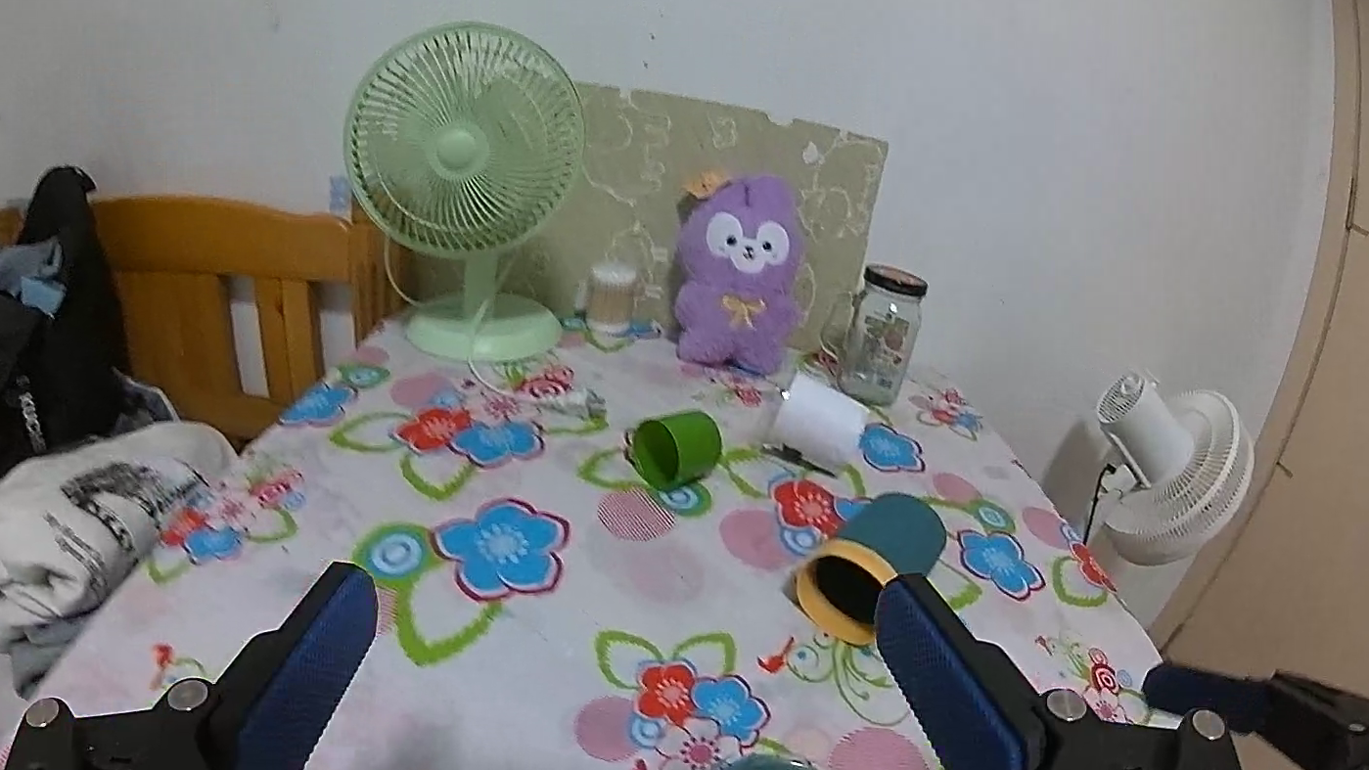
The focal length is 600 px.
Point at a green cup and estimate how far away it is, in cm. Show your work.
Position in the image: (673, 452)
Edges: (631, 461), (721, 440)
Apparent size = √((721 − 631)² + (461 − 440)²) = 92 px
Real size ≈ 7.1 cm
Distance = focal length × real size ÷ apparent size = 600 × 7.1 ÷ 92 = 46.3 cm
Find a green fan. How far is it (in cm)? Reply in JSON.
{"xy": [467, 125], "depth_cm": 45.5}
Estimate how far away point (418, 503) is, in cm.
38.6
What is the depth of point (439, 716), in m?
0.246
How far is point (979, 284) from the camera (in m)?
0.700
